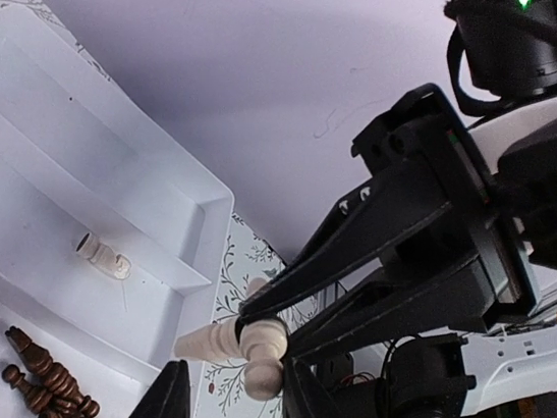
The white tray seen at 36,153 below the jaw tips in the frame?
no
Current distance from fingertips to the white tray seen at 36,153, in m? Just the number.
0.176
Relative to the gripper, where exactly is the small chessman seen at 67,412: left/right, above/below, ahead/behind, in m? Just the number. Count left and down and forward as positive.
+0.085, +0.069, +0.016
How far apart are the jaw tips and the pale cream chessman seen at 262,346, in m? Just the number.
0.013
